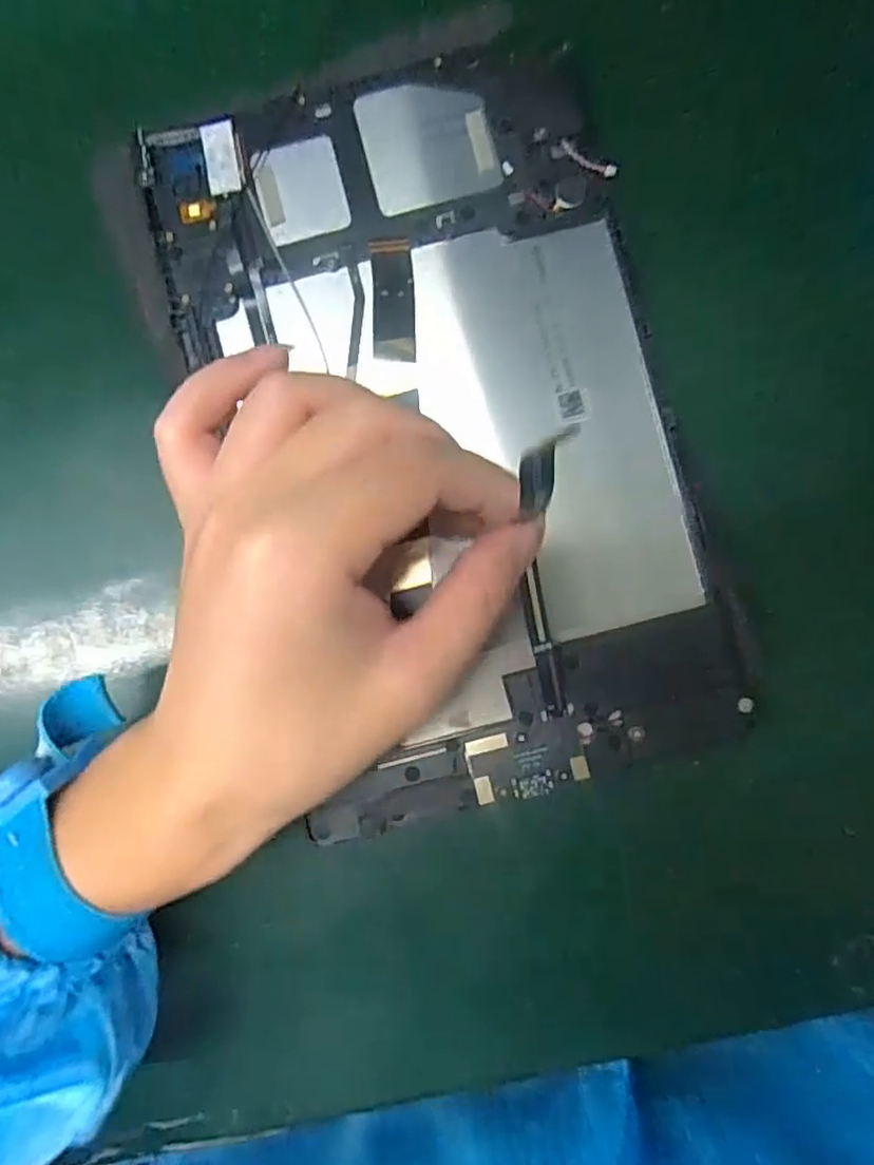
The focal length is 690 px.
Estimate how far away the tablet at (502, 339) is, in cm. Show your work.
Opposite edges: (342, 71), (548, 796)
True span ≈ 24.6 cm
Span in pixels = √((548 - 342)² + (796 - 71)²) = 754 px
Distance = focal length × true span / span in pixels = 690 × 24.6 / 754 = 22.5 cm
